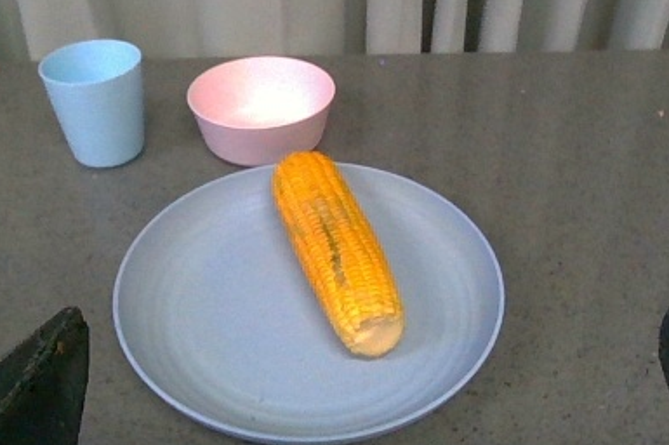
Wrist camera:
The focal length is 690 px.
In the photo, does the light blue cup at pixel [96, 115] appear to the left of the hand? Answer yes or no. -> Yes
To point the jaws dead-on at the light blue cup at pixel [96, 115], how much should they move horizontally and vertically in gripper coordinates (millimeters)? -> Left: 171 mm, then down: 153 mm.
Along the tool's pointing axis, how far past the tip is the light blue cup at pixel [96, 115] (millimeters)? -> Roughly 386 mm.
